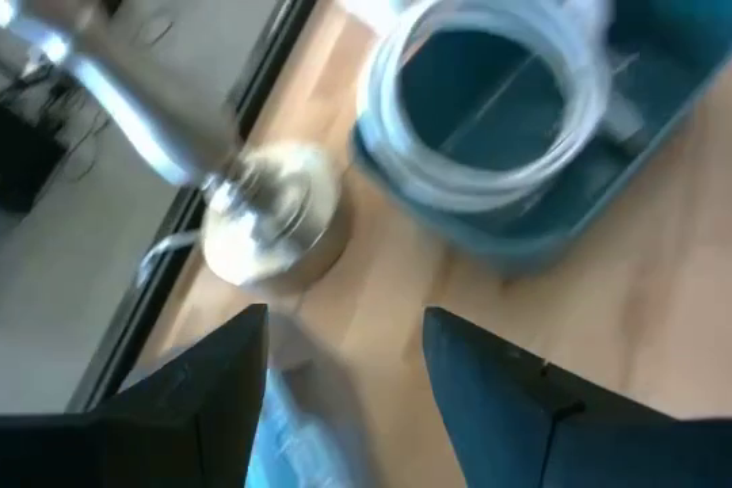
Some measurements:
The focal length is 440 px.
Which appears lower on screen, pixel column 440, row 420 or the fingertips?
Pixel column 440, row 420.
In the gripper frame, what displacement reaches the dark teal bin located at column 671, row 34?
Right by 0.216m / up by 0.088m / forward by 0.204m.
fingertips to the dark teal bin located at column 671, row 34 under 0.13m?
No.
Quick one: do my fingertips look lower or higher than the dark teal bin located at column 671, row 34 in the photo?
Lower.
